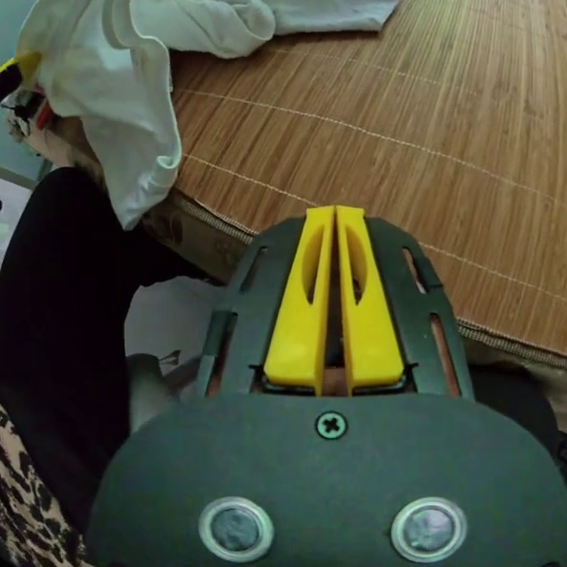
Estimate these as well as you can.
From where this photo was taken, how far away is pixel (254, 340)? Pixel (254, 340) sits about 7.6cm away.
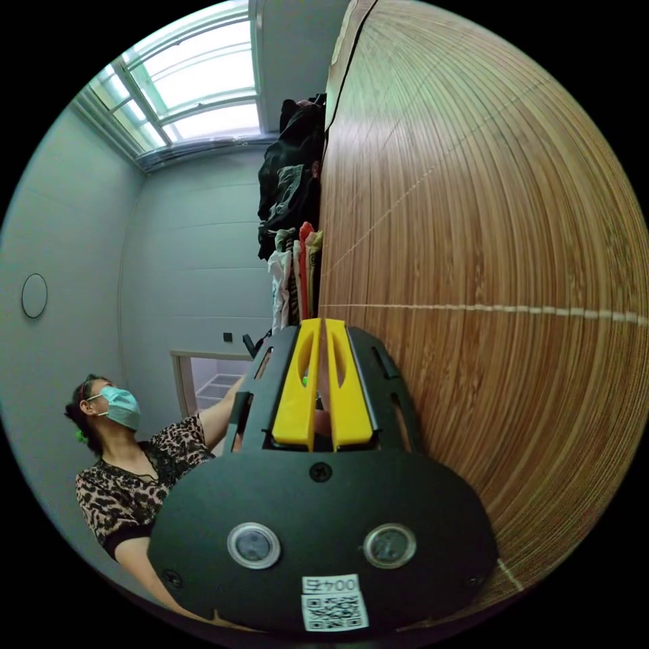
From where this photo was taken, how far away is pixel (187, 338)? Pixel (187, 338) sits about 210.0cm away.
